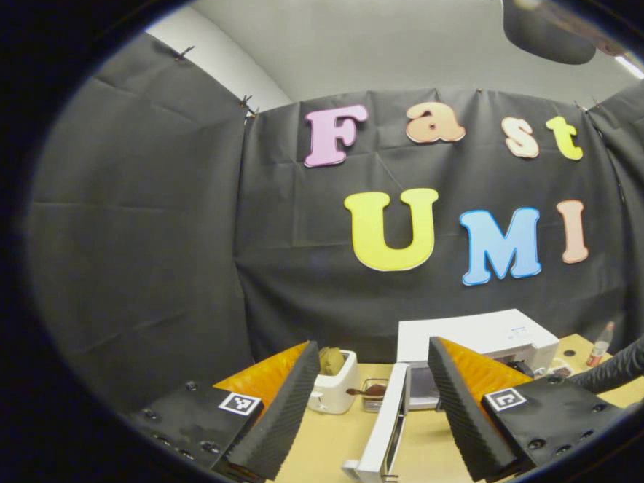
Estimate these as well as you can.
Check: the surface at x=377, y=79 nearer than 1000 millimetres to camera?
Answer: nope
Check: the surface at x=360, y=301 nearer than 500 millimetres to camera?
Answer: nope
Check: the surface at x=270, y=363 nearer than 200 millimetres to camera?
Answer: yep
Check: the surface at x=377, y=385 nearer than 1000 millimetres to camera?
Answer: yep
